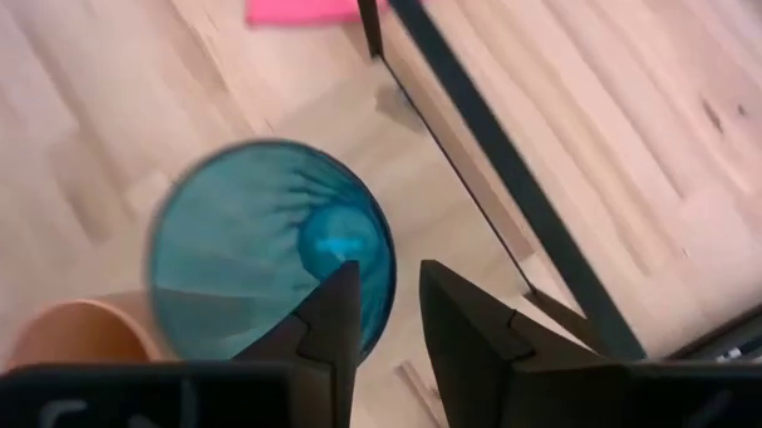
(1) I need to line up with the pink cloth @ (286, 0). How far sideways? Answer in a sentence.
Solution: Compared with the fingertips, the pink cloth @ (286, 0) sits off to the side by 72 millimeters to the left.
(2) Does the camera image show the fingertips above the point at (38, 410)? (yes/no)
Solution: Yes.
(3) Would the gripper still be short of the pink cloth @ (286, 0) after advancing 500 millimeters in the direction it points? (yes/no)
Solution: no
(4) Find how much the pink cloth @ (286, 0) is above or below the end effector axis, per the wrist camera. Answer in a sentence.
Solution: In the tool frame, the up-or-down offset from the tool line to the pink cloth @ (286, 0) is 100 millimeters up.
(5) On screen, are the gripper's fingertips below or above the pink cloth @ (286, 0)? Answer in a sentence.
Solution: In the photo, the gripper's fingertips are below the pink cloth @ (286, 0).
